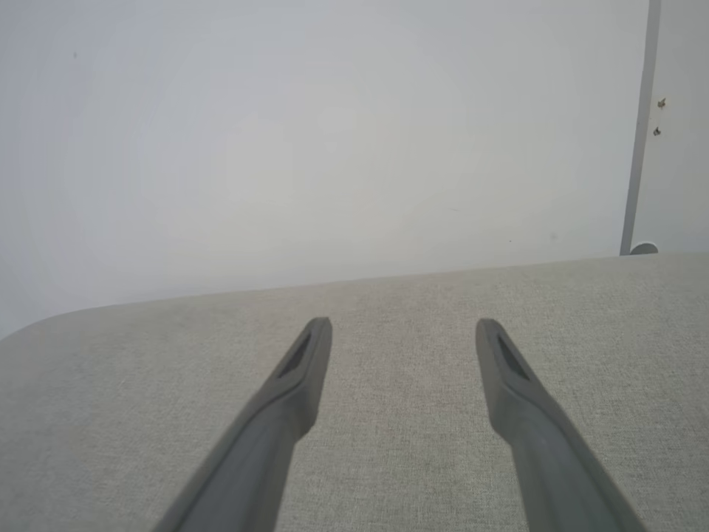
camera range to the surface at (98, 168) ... 60.1 centimetres
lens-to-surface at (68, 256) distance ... 69.6 centimetres
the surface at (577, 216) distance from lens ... 51.3 centimetres
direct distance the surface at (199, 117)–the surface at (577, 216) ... 57.3 centimetres
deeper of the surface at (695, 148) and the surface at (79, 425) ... the surface at (695, 148)
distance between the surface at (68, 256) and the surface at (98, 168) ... 19.9 centimetres
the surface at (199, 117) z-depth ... 53.9 centimetres
